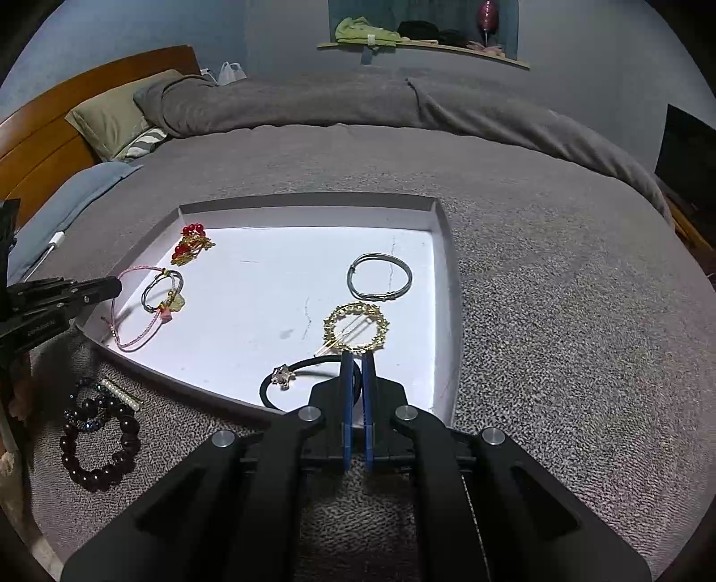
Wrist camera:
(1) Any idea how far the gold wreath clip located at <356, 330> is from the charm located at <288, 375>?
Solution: 5.1 centimeters
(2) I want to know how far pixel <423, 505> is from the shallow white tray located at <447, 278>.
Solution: 14.3 centimeters
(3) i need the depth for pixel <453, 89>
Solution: 50.8 centimeters
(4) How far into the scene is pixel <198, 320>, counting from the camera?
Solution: 18.8 centimeters
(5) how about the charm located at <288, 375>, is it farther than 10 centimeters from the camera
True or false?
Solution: True
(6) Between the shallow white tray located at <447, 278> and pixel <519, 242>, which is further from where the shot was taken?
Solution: Pixel <519, 242>
